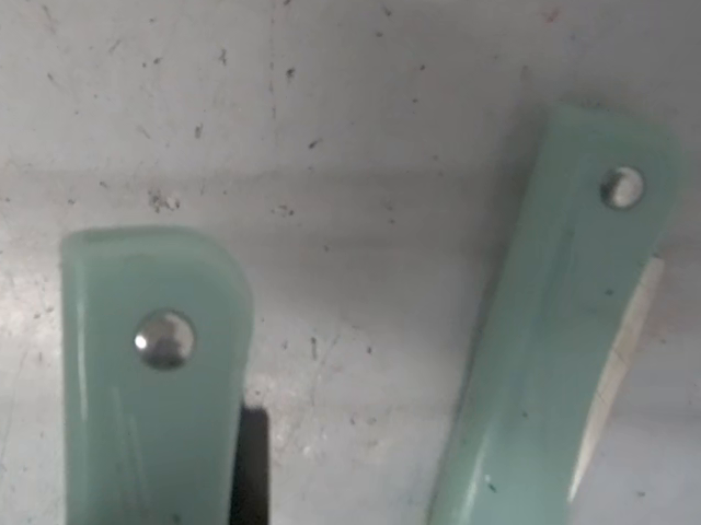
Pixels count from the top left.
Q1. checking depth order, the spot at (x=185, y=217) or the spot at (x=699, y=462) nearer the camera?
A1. spot at (x=185, y=217)

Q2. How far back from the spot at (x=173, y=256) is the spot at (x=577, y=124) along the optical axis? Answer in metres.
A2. 0.049

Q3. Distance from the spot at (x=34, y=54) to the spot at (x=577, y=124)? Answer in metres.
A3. 0.094

